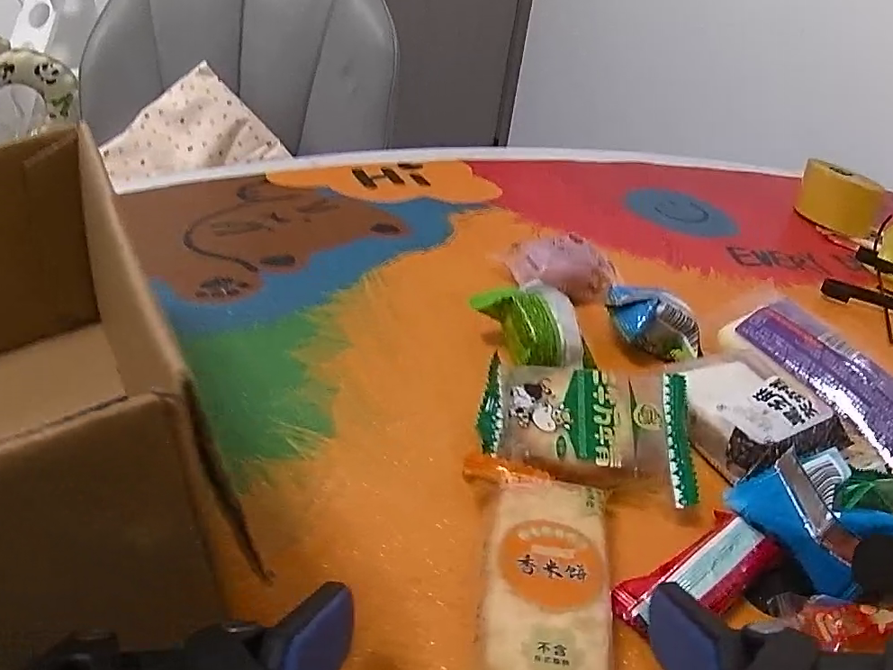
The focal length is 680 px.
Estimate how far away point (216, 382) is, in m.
0.258
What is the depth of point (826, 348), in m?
0.289
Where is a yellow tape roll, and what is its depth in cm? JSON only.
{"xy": [843, 202], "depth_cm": 50.8}
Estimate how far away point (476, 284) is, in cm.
34.5
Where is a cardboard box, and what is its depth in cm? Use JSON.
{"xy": [3, 474], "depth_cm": 8.7}
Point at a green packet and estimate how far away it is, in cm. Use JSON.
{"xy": [588, 425], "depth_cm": 23.8}
